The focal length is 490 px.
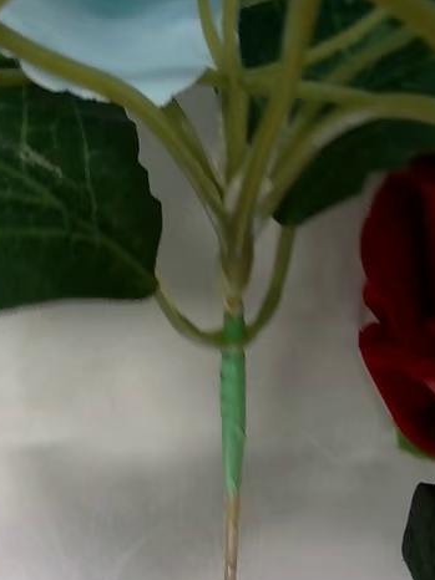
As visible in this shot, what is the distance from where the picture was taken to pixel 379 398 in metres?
0.13

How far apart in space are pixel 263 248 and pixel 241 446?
0.06 meters

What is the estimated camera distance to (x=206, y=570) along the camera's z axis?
0.15m

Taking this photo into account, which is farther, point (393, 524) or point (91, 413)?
point (393, 524)

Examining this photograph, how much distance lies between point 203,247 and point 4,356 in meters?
0.06

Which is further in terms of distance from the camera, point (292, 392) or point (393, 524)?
point (393, 524)

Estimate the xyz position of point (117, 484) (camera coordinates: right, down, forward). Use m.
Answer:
(-0.027, 0.053, 0.135)

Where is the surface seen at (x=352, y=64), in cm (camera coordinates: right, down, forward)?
(2.7, -4.5, 9.5)

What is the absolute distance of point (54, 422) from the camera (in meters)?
0.13

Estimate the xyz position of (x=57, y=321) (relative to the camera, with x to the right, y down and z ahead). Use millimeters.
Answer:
(-38, 8, 116)

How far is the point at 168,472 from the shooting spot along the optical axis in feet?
0.44

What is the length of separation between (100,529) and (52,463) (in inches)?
1.02

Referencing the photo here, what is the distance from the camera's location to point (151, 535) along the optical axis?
0.14 meters

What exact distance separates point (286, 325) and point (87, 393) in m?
0.05

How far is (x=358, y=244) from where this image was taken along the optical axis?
0.12 meters

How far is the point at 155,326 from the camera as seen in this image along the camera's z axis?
0.389ft

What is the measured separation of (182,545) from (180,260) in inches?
3.44

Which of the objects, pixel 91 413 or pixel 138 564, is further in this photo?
pixel 138 564

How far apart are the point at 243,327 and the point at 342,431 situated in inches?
1.66

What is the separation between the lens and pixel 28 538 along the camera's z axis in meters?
0.14

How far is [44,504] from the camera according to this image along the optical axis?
136 millimetres
